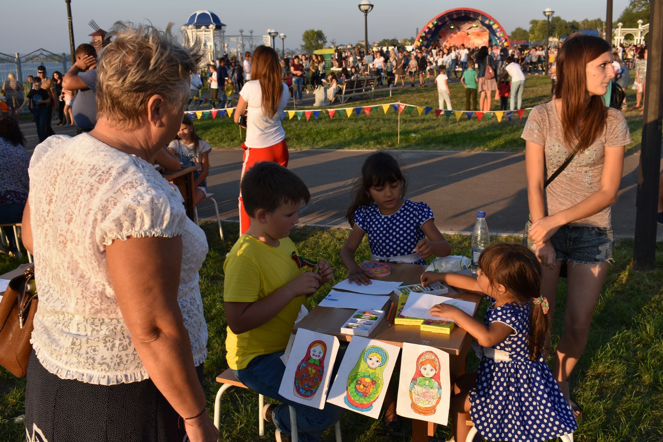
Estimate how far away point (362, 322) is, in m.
2.568
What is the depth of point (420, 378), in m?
2.324
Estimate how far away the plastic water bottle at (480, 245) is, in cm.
351.6
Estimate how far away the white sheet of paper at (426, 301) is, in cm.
275.2
